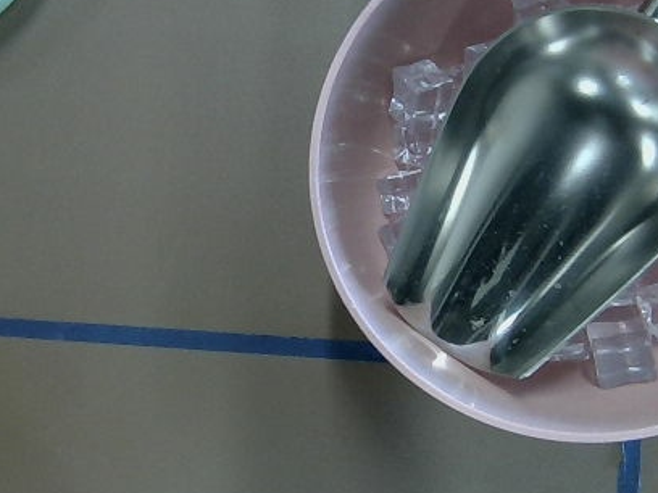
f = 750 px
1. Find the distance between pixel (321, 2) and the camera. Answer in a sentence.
I'd say 38.9 centimeters.
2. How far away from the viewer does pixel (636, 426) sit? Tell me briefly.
Around 26.5 centimeters.
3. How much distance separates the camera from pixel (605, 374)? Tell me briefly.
Estimated at 30.9 centimeters.
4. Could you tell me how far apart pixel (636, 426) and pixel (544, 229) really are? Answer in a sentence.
The distance is about 8.1 centimeters.
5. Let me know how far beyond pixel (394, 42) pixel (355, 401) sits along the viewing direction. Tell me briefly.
5.9 centimeters behind.
